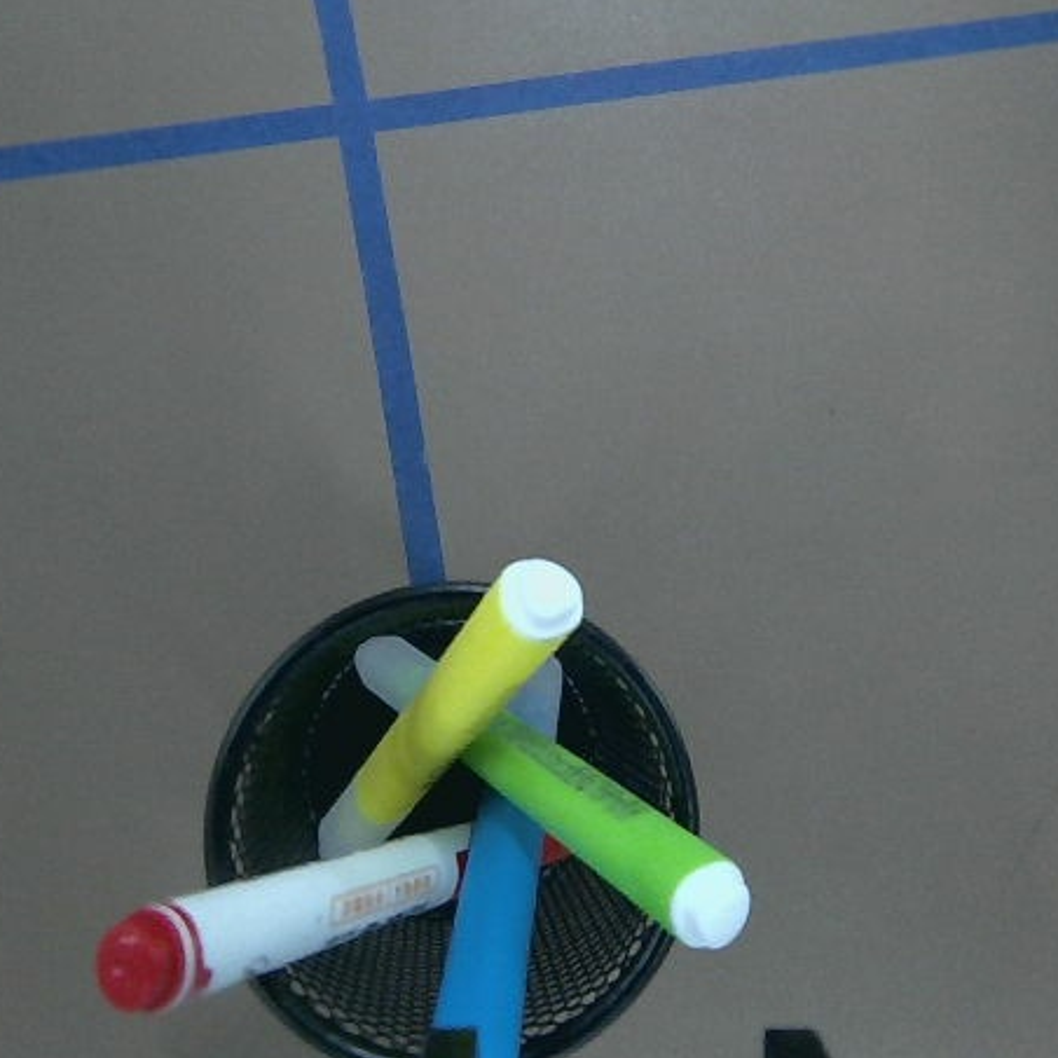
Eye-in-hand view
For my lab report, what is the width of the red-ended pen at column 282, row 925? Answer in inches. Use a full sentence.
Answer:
To fit around the red-ended pen at column 282, row 925, the fingers should spread 0.6 in.
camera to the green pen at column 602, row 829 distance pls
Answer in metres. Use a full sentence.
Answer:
Looking through the camera, the green pen at column 602, row 829 is about 0.195 m away.
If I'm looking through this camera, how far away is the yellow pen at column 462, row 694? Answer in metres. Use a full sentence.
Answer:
The yellow pen at column 462, row 694 appears at a camera distance of 0.207 m.
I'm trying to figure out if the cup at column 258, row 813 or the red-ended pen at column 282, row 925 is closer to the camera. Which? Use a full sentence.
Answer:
Measured from the camera, the closer of the cup at column 258, row 813 and the red-ended pen at column 282, row 925 is the red-ended pen.
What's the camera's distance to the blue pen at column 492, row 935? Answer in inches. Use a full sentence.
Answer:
From the viewpoint of this photo, the blue pen at column 492, row 935 is 7.7 in away.
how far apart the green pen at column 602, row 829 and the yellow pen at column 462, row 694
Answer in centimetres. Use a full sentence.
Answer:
The real-world distance between the green pen at column 602, row 829 and the yellow pen at column 462, row 694 is approximately 3.6 cm.
